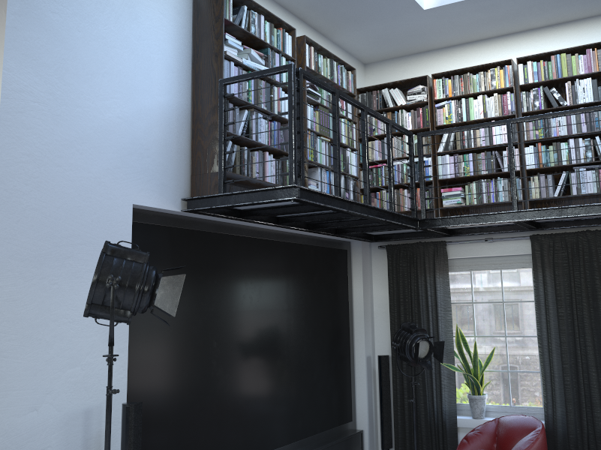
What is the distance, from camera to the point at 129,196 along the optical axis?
14.2 feet

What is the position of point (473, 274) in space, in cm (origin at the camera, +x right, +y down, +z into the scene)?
(182, 52, 697)

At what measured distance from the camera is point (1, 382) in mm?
3496

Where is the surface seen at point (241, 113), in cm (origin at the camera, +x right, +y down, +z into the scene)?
(-46, -86, 509)

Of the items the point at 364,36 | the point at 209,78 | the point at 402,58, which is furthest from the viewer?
the point at 402,58

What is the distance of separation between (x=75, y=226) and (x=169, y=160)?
944 mm

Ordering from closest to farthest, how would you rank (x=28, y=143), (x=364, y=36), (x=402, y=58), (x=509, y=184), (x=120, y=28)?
(x=28, y=143) → (x=120, y=28) → (x=509, y=184) → (x=364, y=36) → (x=402, y=58)

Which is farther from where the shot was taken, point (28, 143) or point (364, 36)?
point (364, 36)

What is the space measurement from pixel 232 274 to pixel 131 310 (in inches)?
84.1

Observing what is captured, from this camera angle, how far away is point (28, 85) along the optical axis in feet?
12.2

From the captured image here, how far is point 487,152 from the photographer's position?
21.6 feet

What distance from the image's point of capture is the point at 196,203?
4715 millimetres

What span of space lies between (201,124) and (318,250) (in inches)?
88.2

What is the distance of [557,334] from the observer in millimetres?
6272

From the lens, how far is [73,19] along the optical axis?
402cm

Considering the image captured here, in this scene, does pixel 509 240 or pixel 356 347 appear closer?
pixel 509 240

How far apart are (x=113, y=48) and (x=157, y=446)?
2637 millimetres

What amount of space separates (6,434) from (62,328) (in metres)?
0.60

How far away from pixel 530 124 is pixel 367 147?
2056 millimetres

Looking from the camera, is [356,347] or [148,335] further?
[356,347]

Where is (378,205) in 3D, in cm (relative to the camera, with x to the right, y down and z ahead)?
(84, -22, 716)

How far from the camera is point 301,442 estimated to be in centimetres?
610

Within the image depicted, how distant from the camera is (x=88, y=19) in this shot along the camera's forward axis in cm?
412
